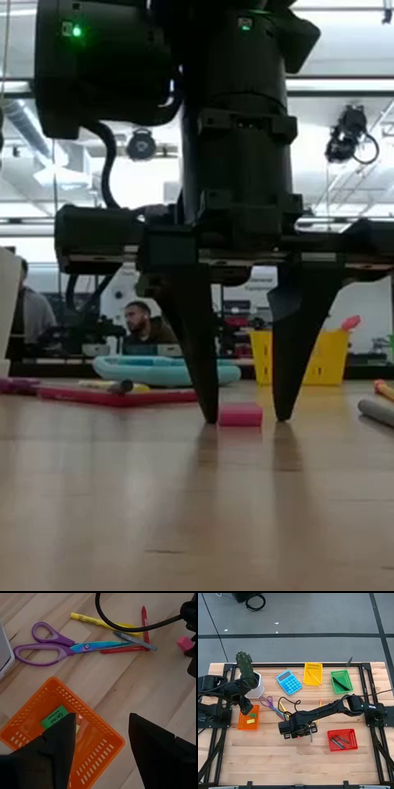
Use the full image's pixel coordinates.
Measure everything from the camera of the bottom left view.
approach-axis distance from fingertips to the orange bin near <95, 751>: 6.1 in
